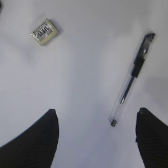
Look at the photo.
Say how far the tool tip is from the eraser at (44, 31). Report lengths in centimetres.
16.7 cm
